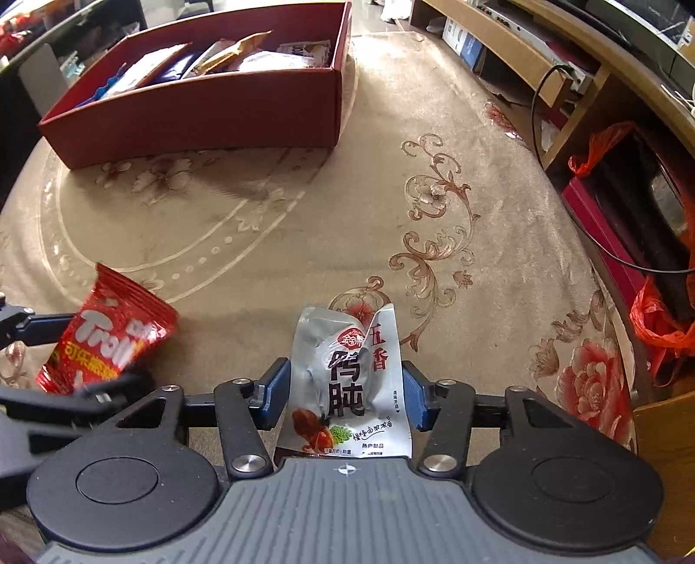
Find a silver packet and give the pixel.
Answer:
[348,382]

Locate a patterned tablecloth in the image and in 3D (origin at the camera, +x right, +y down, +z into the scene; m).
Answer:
[304,226], at (-0.027, -0.042, 0.198)

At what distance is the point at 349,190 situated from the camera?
0.210 m

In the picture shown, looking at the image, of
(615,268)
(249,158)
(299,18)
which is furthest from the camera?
(615,268)

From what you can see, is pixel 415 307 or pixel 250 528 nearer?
pixel 250 528

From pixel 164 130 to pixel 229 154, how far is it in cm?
5.9

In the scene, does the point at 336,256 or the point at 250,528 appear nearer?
the point at 250,528

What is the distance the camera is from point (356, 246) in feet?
0.635

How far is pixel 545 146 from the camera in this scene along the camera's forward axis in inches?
19.05

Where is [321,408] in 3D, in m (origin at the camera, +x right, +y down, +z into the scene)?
(-0.011, 0.048, 0.129)

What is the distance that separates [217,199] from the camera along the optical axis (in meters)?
0.204

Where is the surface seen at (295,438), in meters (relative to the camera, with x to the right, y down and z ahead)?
(-0.022, 0.061, 0.126)

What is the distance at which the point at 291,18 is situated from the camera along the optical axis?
249 millimetres

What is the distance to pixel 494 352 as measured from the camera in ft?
0.563

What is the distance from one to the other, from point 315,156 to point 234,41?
0.184m

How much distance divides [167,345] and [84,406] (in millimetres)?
74

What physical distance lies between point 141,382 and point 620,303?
1.787ft

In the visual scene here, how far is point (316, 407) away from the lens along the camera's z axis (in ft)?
0.424

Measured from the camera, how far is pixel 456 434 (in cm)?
6.7
